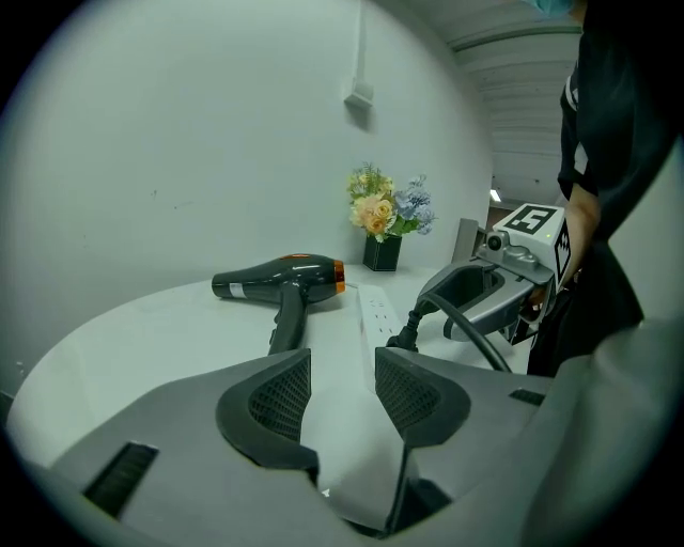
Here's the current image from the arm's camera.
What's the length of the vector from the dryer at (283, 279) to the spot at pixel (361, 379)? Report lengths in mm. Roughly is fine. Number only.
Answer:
174
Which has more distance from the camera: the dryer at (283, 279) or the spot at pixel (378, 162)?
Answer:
spot at pixel (378, 162)
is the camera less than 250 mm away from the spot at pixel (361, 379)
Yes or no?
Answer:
yes
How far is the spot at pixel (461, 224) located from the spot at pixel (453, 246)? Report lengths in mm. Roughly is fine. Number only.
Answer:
177
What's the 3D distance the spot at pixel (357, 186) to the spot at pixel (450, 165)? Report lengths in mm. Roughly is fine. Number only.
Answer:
843
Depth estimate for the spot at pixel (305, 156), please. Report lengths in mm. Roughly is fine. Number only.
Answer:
396
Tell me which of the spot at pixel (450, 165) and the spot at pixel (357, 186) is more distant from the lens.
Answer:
spot at pixel (450, 165)
